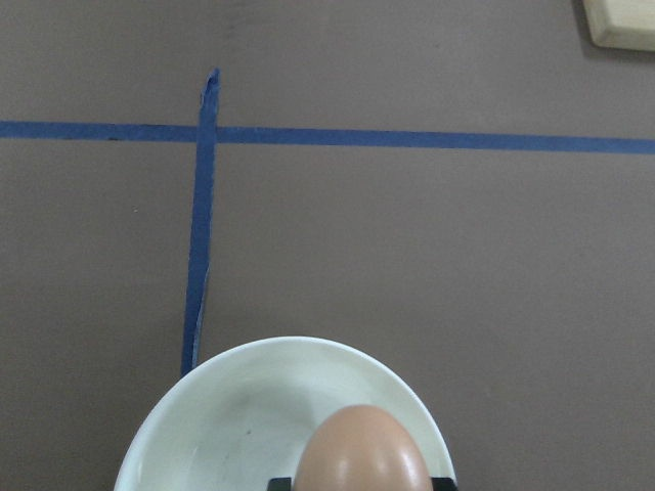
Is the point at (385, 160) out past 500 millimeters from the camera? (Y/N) N
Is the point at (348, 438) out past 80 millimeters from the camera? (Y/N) Y
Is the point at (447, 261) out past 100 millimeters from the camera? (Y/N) Y
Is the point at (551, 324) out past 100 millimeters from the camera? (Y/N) Y
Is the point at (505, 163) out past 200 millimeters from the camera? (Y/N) Y
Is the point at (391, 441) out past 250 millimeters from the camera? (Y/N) N
